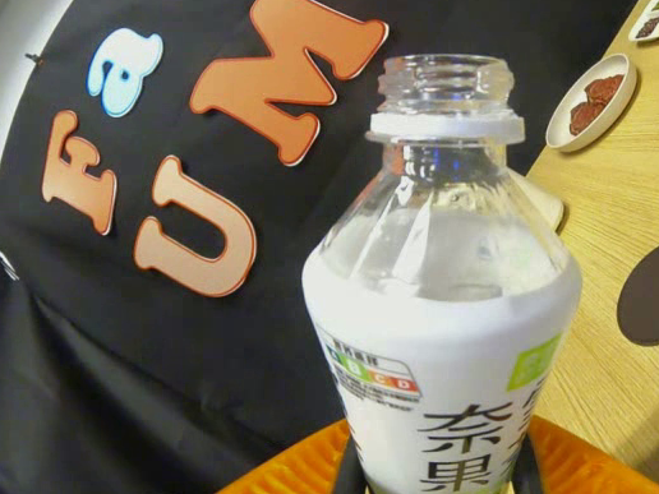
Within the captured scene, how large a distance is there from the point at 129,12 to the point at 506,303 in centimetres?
108.6

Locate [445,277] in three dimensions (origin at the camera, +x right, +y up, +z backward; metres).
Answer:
(0.020, -0.006, -0.071)

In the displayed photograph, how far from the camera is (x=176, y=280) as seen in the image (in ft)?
2.838

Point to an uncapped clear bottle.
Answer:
(439, 314)

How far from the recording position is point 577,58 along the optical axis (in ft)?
1.951

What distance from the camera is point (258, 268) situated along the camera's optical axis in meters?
0.818

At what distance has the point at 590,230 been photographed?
1.168 ft

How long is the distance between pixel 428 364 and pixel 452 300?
0.047 ft

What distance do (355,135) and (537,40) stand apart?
0.394m

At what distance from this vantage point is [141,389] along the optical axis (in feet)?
2.888

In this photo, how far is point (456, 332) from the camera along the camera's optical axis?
0.067 meters

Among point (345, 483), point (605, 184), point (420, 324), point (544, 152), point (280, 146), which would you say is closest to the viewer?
point (420, 324)

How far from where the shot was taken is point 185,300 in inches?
34.32

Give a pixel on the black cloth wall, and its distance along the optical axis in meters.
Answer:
(121, 366), 0.913 meters

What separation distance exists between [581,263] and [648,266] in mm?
92

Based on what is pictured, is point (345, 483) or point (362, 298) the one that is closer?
point (362, 298)

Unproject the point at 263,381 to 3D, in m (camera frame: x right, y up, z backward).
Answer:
(-0.159, -0.335, -0.885)

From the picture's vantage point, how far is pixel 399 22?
2.133ft

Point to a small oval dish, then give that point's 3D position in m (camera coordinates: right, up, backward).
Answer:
(591, 101), at (0.376, 0.255, -0.498)

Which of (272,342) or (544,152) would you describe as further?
(272,342)
